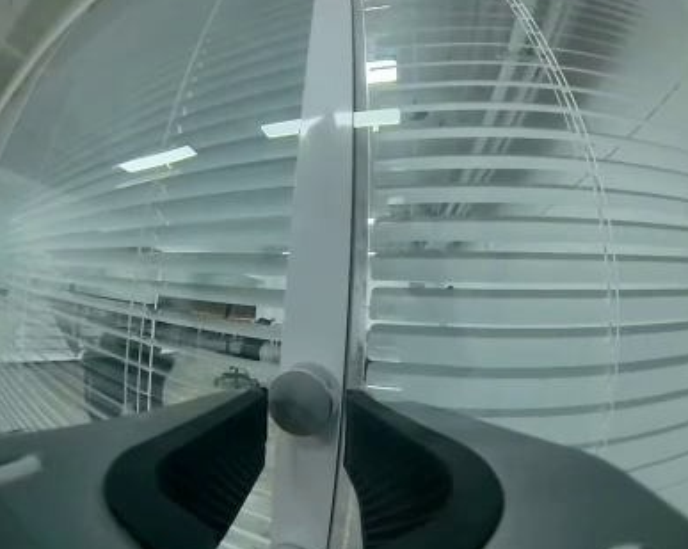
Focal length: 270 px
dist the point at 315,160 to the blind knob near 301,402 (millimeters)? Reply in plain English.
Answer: As the crow flies, the point at 315,160 to the blind knob near 301,402 is 124 mm.
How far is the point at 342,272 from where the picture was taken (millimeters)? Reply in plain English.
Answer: The distance from the camera to the point at 342,272 is 133 mm.
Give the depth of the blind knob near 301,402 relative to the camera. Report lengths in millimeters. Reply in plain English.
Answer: The blind knob near 301,402 sits 114 mm from the camera.
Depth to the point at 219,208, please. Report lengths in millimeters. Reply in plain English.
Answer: Seen from the camera, the point at 219,208 lies at a depth of 183 mm.
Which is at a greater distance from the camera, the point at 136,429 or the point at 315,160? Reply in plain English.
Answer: Between the point at 315,160 and the point at 136,429, the one that lies farther from the camera is the point at 315,160.
